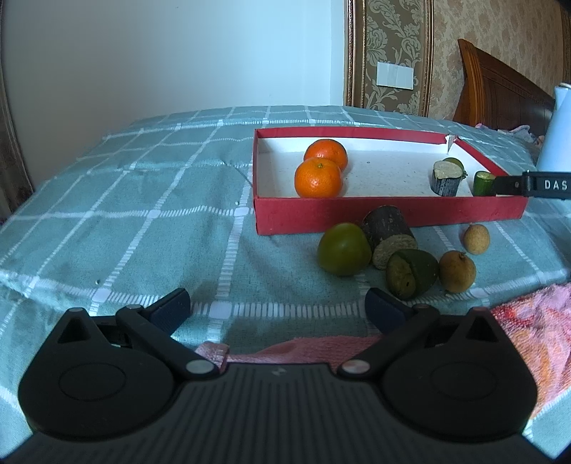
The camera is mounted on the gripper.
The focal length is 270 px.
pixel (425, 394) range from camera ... 0.044 m
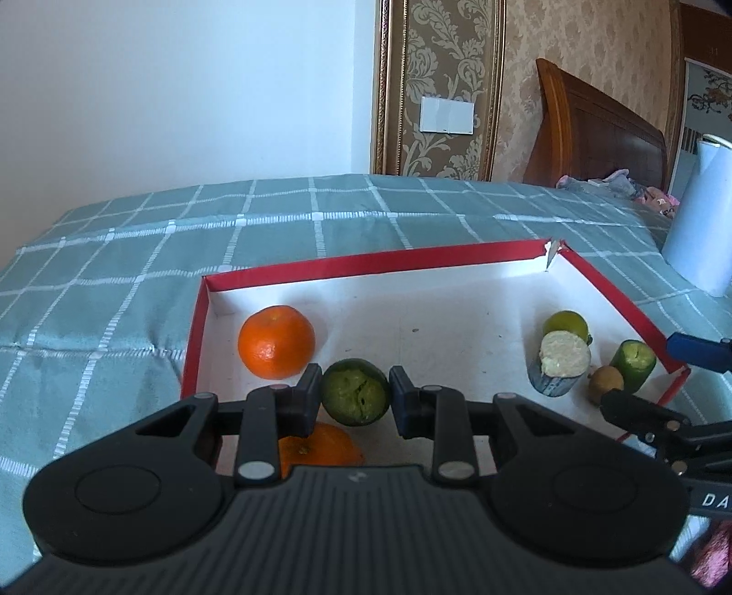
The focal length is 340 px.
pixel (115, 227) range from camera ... 0.365 m
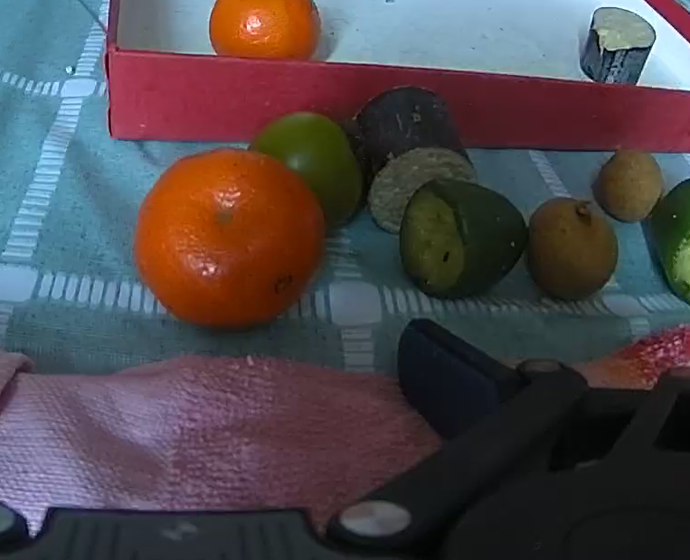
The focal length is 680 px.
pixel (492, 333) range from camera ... 0.179 m
